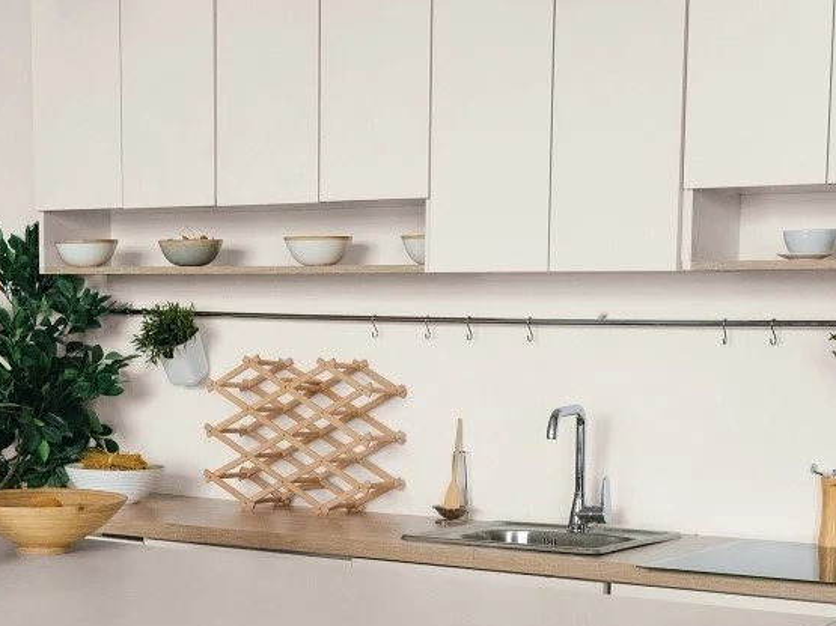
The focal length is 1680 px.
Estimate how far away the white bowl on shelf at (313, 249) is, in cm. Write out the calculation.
Edges: (284, 243), (351, 243)
True size ≈ 17.8 cm
Apparent size = 351 - 284 = 67 px
Depth = focal length · true size / apparent size = 1680 · 17.8 / 67 = 446.3 cm
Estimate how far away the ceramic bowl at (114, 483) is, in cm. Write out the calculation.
Edges: (67, 474), (158, 477)
True size ≈ 26.1 cm
Apparent size = √((158 - 67)² + (477 - 474)²) = 91 px
Depth = focal length · true size / apparent size = 1680 · 26.1 / 91 = 481.8 cm
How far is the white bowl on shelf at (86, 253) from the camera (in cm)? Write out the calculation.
Edges: (56, 251), (116, 248)
True size ≈ 17.6 cm
Apparent size = √((116 - 56)² + (251 - 248)²) = 60 px
Depth = focal length · true size / apparent size = 1680 · 17.6 / 60 = 492.8 cm
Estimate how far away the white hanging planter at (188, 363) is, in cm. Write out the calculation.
Edges: (199, 331), (199, 387)
True size ≈ 16.8 cm
Apparent size = 387 - 331 = 56 px
Depth = focal length · true size / apparent size = 1680 · 16.8 / 56 = 504.0 cm
